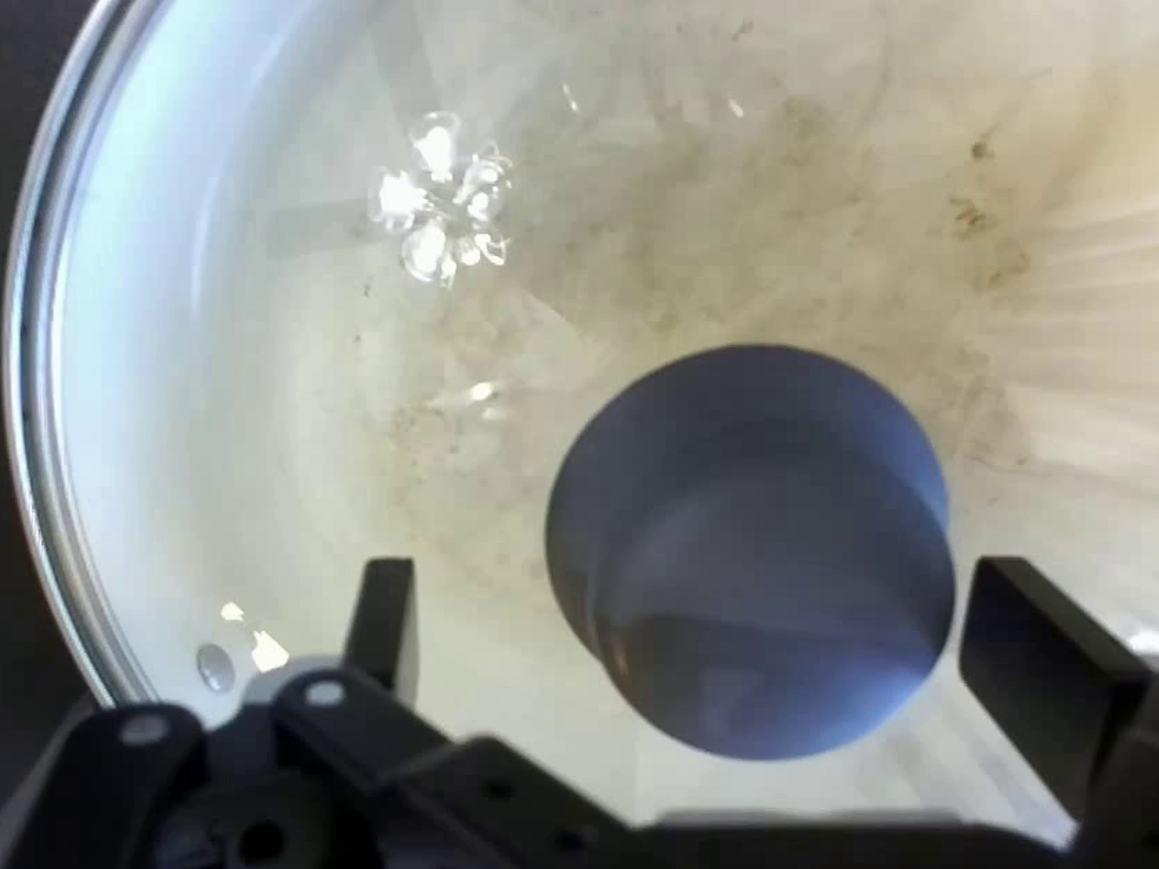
Grasp planning: width of the dark knob located at (753, 554), in centimetres? A rough figure will do. 6 cm wide.
